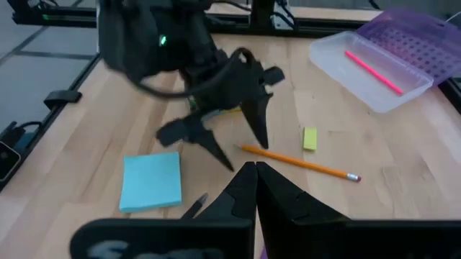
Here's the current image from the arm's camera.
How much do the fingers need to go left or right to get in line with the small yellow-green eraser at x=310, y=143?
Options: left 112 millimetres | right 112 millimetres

right 112 millimetres

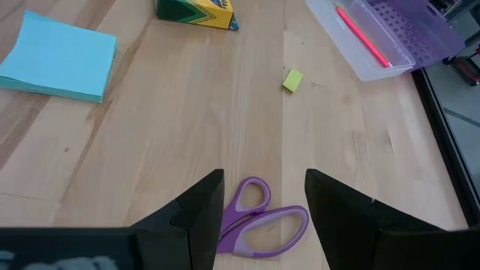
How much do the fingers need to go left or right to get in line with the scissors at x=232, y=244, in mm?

Left 18 millimetres.

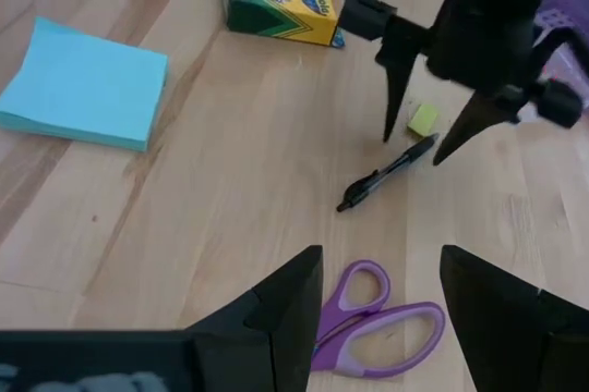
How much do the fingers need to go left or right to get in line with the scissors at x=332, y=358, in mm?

Left 20 millimetres.

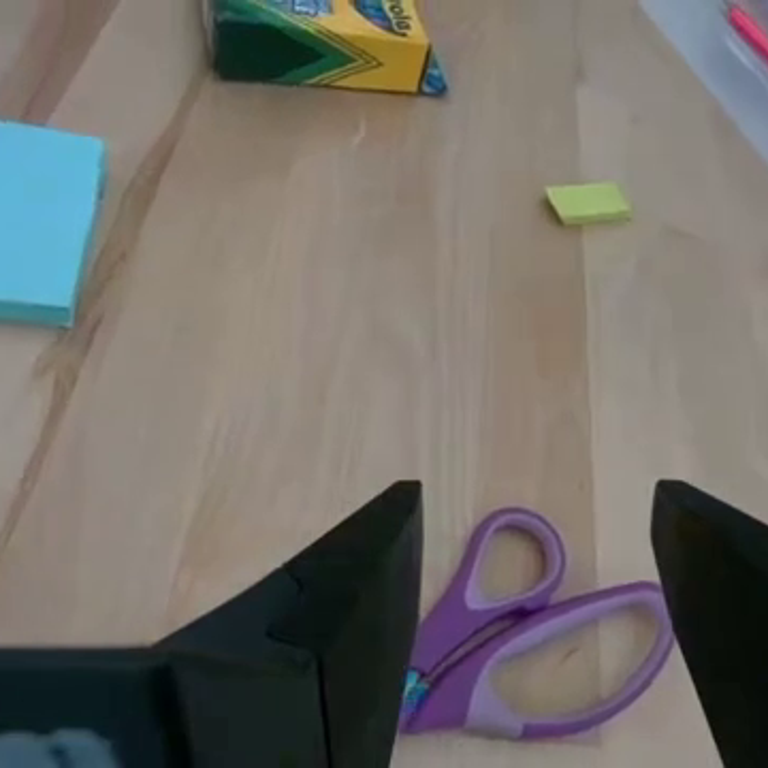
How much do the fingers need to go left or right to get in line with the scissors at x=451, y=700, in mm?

Left 17 millimetres.

